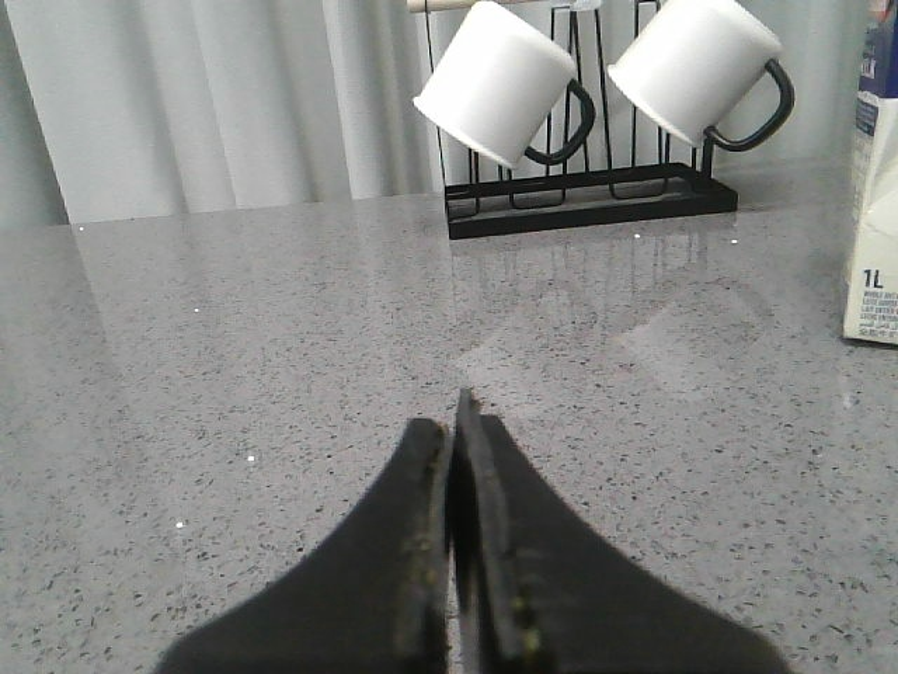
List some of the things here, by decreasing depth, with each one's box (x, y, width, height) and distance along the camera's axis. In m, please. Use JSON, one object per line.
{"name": "black metal mug rack", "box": [438, 0, 300, 239], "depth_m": 0.642}
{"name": "white mug", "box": [608, 0, 186, 152], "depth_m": 0.477}
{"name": "white mug", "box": [414, 0, 181, 168], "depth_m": 0.470}

